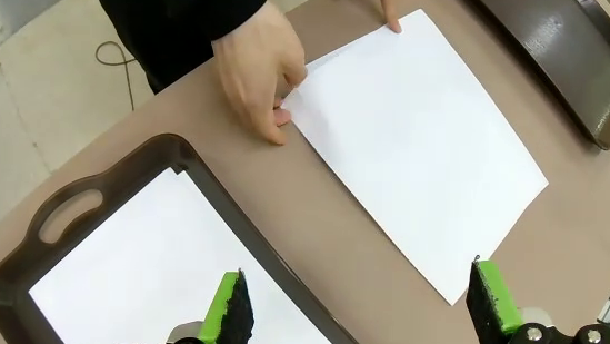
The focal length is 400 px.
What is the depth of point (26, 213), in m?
0.329
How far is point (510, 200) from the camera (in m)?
0.472
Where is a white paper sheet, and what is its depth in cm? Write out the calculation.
Location: (391, 107)
Edges: (343, 48), (502, 241)
Size in pixels = √((502 − 343)² + (241 − 48)²) = 250 px
Physical size ≈ 30.5 cm
Depth = focal length × physical size / size in pixels = 400 × 30.5 / 250 = 48.8 cm
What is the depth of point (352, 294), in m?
0.394
